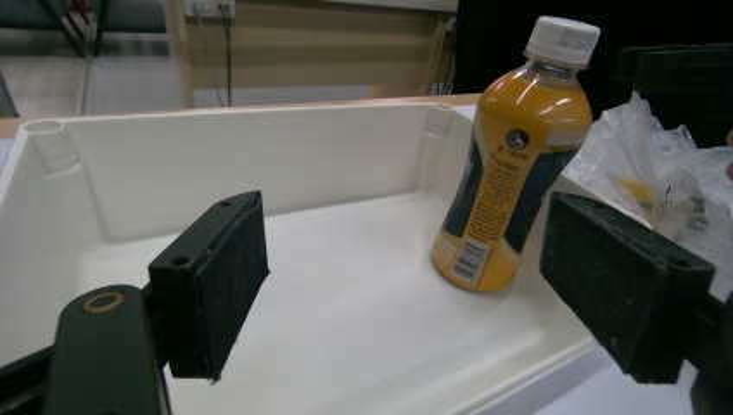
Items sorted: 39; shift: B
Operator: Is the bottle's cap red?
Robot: No, the cap is white.
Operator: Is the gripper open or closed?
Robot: The gripper is open, with its two jaws spread apart.
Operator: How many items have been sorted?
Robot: 39 items
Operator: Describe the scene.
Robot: A yellow-orange bottle with a white cap stands in a white plastic bin, between the two black jaws of a gripper. A clear plastic bag lies beside the bin on the right. Behind it are a tan panel with hanging cables and part of some dark chairs.
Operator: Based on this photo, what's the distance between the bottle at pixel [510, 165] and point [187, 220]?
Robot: 21.8 cm
